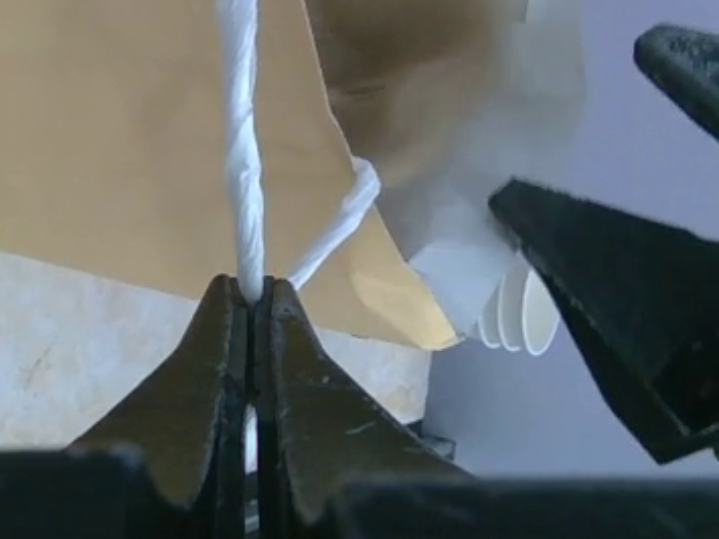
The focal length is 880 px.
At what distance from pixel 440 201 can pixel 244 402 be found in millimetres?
165

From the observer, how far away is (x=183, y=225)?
0.23m

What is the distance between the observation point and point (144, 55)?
0.650ft

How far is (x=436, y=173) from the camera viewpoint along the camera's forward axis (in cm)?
25.9

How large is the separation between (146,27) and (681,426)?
16.9 cm

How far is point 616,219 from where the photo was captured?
0.858 ft

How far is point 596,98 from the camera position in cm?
86.0

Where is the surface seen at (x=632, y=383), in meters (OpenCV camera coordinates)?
(0.071, 0.030, 0.245)

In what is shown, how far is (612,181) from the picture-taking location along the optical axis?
2.805ft

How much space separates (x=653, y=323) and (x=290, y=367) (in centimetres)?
17.2

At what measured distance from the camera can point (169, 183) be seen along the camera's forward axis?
222 millimetres

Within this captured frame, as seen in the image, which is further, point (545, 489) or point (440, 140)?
point (440, 140)

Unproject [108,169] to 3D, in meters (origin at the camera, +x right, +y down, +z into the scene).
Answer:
(-0.069, -0.028, 0.234)

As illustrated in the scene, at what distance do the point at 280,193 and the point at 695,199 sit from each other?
0.71 meters

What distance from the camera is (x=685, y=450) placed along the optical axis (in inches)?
9.61

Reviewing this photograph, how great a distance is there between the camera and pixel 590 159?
0.86 meters

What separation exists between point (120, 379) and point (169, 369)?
1.380 ft

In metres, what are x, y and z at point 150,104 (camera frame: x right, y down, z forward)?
(-0.051, -0.040, 0.207)

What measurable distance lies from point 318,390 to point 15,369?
1.251ft
